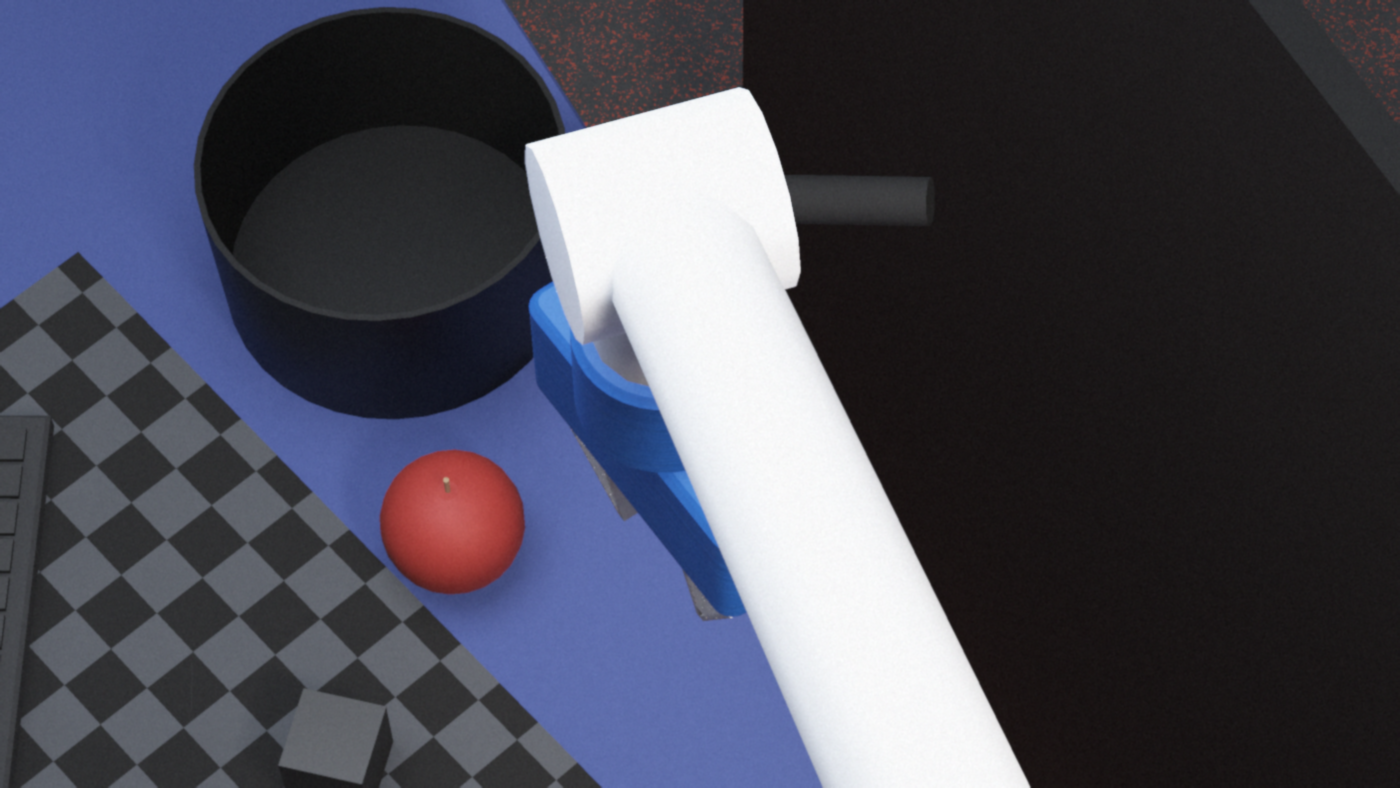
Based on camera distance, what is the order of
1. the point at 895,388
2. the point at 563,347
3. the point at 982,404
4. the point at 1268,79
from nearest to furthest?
the point at 563,347, the point at 1268,79, the point at 982,404, the point at 895,388

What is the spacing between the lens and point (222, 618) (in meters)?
1.58

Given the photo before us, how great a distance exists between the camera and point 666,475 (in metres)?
1.24

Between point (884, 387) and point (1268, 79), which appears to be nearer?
point (1268, 79)

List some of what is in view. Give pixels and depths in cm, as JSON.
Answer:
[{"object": "pot", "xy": [406, 209], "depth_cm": 168.8}]

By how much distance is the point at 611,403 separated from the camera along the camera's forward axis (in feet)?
3.95

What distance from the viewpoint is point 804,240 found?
235.6 cm

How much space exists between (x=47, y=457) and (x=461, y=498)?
0.683 ft

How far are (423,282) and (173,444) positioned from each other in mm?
142

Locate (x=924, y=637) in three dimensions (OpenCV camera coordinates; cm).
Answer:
(6.2, 6.7, 97.0)

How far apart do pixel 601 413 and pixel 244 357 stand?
0.47 meters

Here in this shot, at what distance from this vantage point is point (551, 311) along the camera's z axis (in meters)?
1.27

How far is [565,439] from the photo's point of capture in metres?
1.63

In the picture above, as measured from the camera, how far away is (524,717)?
1.56 m

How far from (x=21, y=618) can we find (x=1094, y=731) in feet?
2.92

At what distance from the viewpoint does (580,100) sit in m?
2.80

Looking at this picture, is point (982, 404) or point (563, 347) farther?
point (982, 404)

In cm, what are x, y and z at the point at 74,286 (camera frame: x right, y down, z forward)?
(-29.8, -5.1, 167.2)
